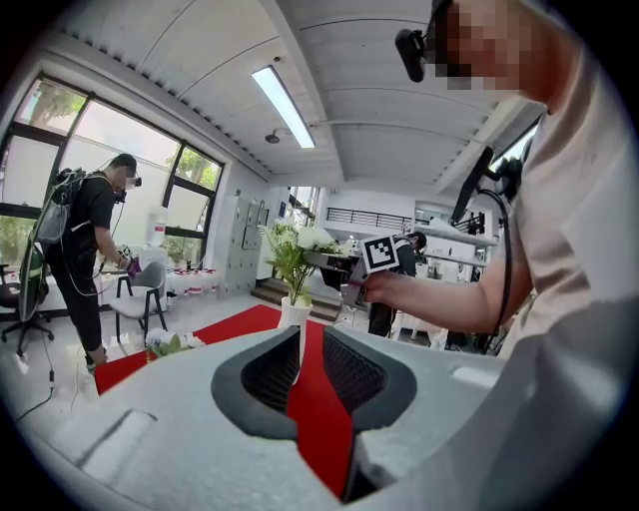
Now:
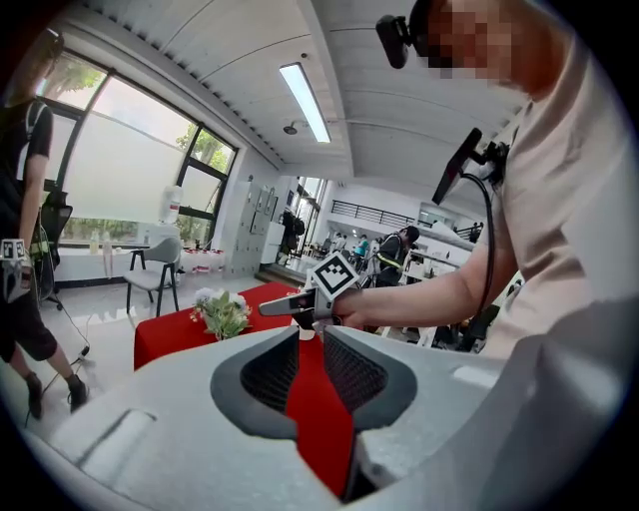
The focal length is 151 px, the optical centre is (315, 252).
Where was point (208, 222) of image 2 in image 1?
[199, 241]
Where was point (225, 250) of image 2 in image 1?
[217, 268]
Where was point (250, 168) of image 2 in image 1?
[237, 182]
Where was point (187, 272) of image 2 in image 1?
[178, 295]
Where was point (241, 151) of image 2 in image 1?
[227, 166]
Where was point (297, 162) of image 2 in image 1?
[285, 172]
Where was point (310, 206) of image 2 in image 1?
[304, 215]
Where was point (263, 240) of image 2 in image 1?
[256, 254]
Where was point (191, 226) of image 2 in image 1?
[184, 246]
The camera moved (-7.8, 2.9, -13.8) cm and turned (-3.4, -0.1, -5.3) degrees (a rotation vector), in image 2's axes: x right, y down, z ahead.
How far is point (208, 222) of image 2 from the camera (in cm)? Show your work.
In image 1: (199, 241)
Lens distortion: too large to triangulate
Depth by eye ≈ 273.1 cm
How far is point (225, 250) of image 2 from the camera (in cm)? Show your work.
In image 1: (217, 268)
Lens distortion: too large to triangulate
Depth by eye ≈ 261.1 cm
